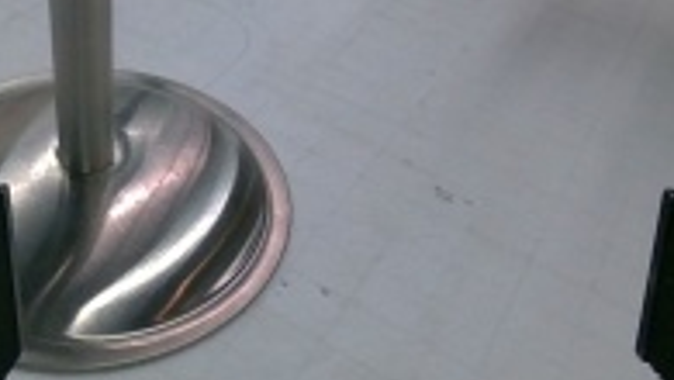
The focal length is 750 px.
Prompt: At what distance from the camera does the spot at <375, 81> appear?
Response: 0.356 metres

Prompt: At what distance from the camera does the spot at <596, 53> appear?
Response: 0.410 metres

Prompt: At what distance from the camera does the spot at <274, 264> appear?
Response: 0.263 metres

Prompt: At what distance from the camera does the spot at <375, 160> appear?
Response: 0.316 metres

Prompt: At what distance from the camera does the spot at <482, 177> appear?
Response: 0.320 metres

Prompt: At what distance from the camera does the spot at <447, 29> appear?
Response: 0.402 metres

